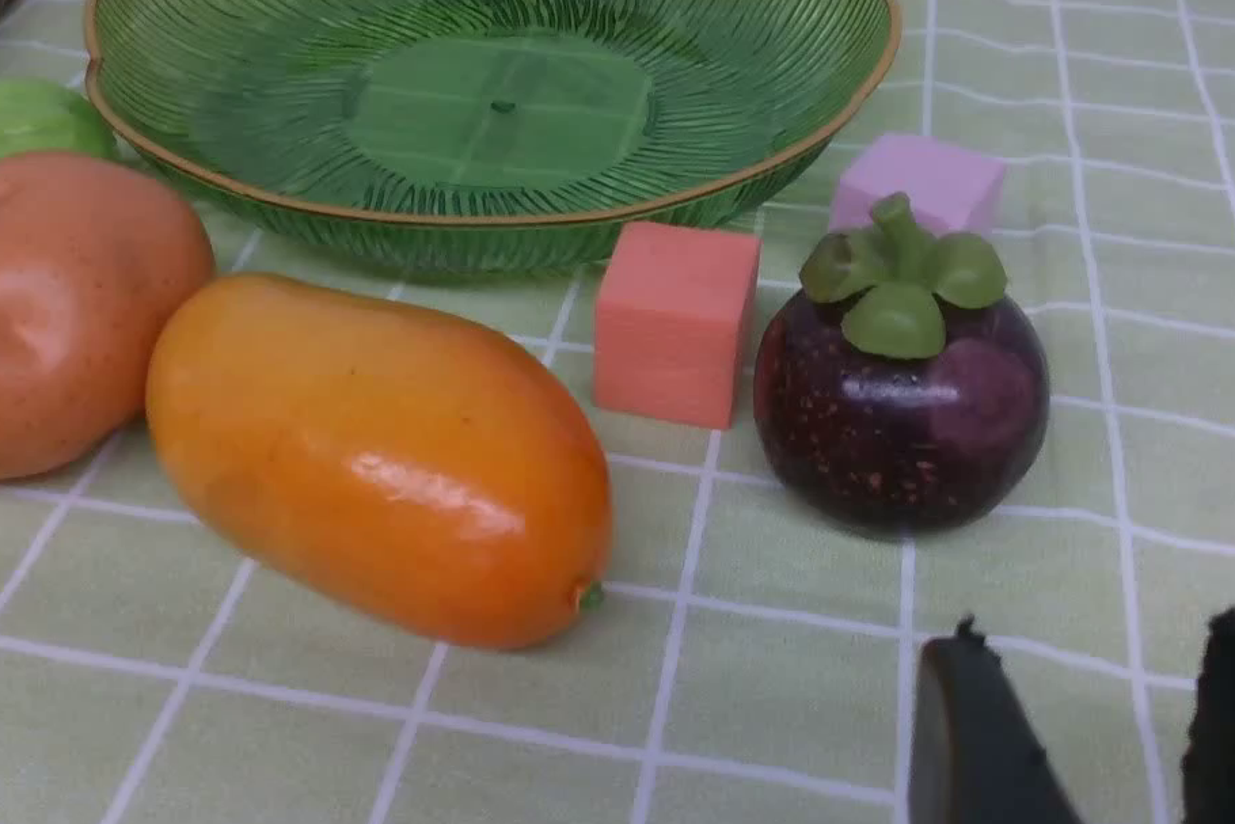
Tell me how wide the mangosteen at (900, 371) is. Use metres.
=> 0.060
camera to the mangosteen at (900, 371) distance pls
Use metres.
=> 0.241
